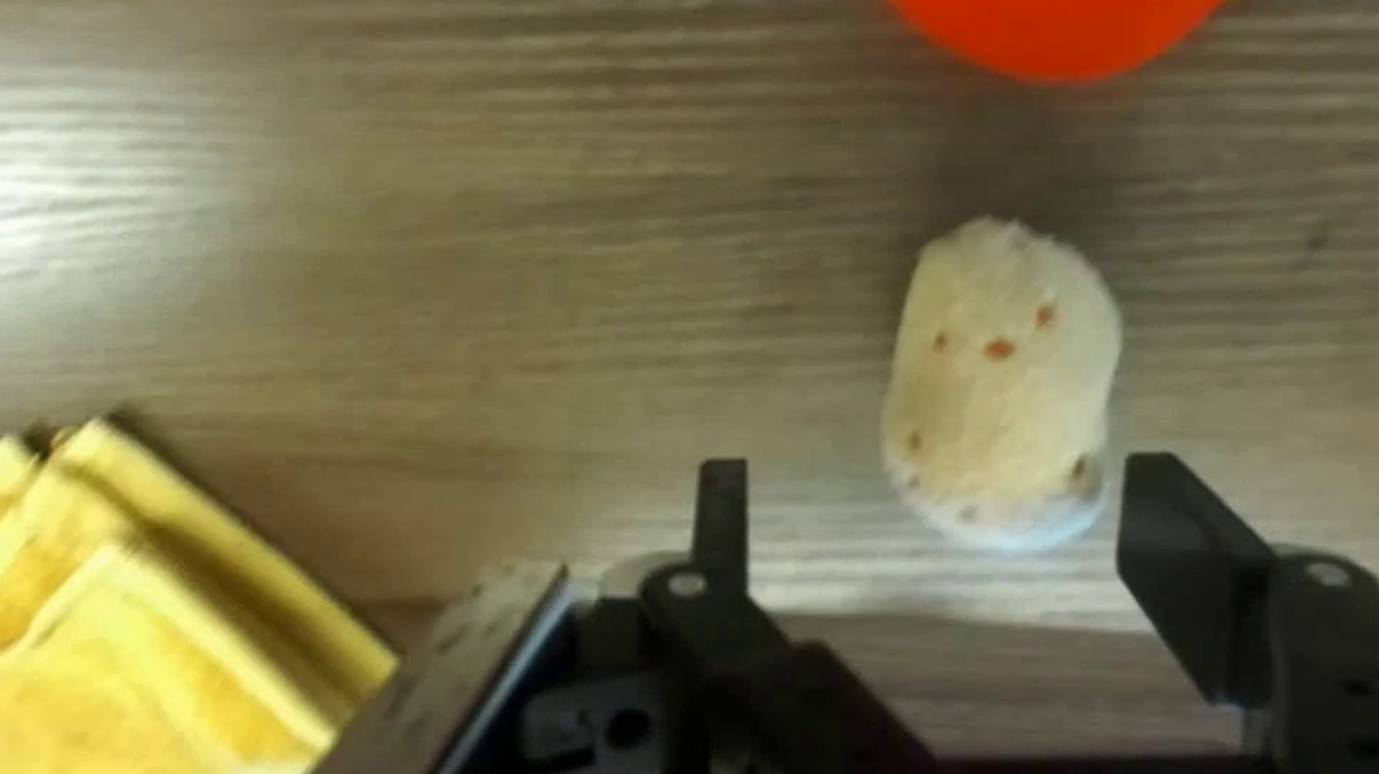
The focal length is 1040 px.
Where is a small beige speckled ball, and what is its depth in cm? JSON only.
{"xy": [998, 384], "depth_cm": 16.2}
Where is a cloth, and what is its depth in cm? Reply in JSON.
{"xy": [79, 730], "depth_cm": 25.2}
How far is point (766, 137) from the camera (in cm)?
18.1
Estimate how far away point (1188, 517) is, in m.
0.14
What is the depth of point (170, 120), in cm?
19.5
